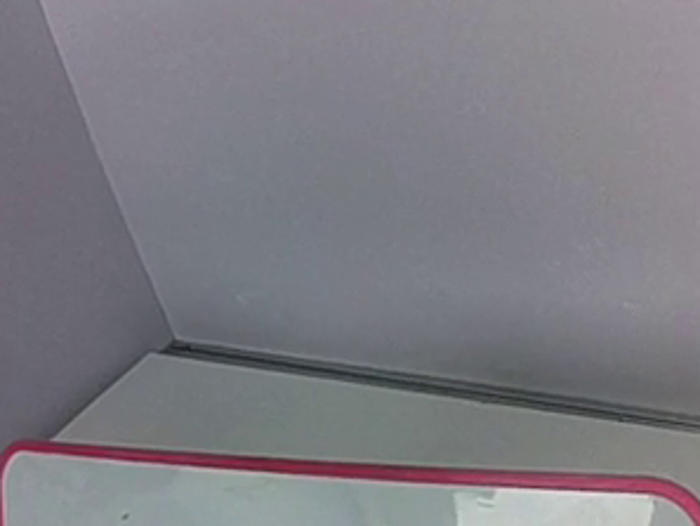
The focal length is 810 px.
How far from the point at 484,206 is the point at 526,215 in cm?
4.0

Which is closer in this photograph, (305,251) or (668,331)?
(668,331)

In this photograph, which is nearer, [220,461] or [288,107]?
[220,461]

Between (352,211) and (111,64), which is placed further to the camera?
(111,64)

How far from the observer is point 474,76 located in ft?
2.052

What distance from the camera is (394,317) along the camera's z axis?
31.93 inches

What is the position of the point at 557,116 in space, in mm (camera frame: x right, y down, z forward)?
(156, -114, 601)

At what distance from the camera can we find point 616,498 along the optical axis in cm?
25.3

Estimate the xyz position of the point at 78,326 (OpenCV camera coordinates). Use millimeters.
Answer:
(-335, 72, 965)

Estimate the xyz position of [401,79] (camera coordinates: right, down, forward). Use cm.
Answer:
(4.2, -15.4, 66.8)

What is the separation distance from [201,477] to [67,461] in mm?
78

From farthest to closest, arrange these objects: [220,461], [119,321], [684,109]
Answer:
1. [119,321]
2. [684,109]
3. [220,461]

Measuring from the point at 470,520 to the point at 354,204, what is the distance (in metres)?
0.514

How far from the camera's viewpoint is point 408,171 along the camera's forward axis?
711 millimetres

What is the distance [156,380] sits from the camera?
939 mm

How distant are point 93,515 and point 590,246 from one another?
1.458 ft

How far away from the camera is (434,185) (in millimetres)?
702

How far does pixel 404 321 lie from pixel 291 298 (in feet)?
0.479

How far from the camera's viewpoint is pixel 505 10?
0.581 metres

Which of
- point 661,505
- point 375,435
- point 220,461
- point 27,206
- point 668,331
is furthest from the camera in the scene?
point 27,206

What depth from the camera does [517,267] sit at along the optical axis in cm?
69.1

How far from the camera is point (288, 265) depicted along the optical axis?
34.19 inches

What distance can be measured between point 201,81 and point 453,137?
0.931 feet
